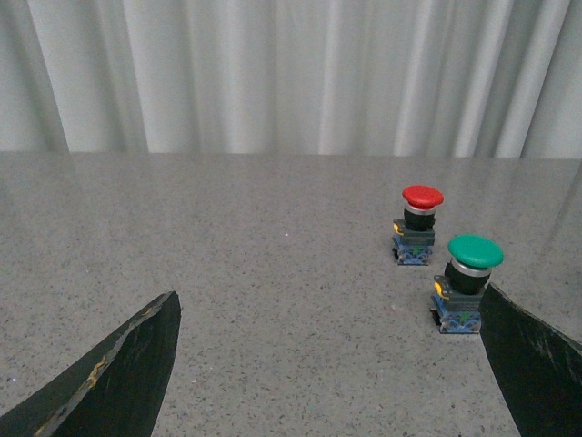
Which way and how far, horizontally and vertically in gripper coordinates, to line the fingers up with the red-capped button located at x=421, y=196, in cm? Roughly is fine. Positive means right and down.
12, 8

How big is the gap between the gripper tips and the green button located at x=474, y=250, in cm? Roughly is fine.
21

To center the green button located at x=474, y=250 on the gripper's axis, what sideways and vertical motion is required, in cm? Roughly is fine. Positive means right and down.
13, 8

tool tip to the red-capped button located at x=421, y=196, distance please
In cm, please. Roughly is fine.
27

